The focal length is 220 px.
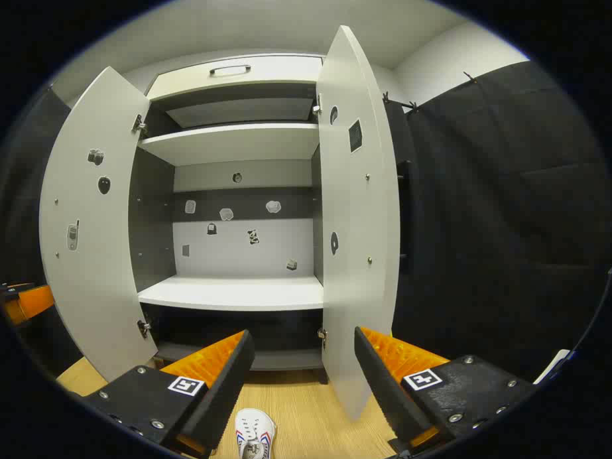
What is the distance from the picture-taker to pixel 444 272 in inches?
24.29

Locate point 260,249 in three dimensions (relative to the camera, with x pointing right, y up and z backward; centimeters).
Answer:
(-17.0, -8.5, -76.7)

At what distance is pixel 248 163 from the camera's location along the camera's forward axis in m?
0.75

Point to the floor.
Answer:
(310, 412)

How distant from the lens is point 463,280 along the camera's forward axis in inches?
24.56

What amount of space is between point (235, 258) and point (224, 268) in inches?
2.57

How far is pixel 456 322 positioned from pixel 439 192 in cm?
58.4

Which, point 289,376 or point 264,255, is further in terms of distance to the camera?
point 264,255

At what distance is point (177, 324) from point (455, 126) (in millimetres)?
1425

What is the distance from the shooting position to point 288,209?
77.7 centimetres

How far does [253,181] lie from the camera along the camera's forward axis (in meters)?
0.76

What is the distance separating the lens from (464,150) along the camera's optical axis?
0.61m

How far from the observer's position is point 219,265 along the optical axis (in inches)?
29.52

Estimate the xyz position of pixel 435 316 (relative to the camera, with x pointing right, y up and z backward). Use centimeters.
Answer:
(48.6, -36.0, -61.4)

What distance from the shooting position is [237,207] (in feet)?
2.49

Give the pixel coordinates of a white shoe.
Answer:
(255,436)

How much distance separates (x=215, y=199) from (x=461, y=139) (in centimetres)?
103.6
